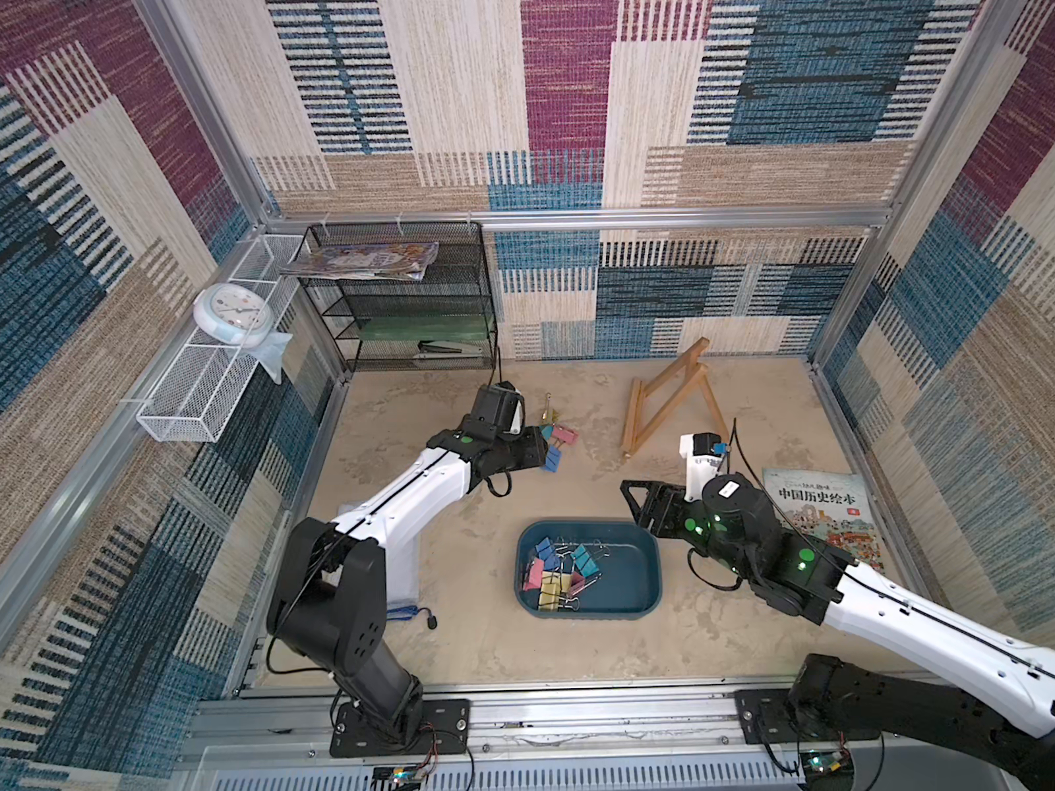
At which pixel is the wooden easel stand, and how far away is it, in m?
(632, 437), 1.026 m
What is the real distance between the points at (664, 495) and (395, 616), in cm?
52.4
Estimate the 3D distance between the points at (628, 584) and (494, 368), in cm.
53.2
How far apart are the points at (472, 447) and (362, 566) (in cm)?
22.8
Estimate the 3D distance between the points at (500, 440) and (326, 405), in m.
0.667
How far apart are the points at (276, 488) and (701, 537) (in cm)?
83.0
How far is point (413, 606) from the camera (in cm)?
85.6
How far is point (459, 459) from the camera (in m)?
0.616
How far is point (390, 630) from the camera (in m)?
0.846
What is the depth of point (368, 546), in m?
0.465
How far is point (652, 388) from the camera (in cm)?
108.4
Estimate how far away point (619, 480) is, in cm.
101.7
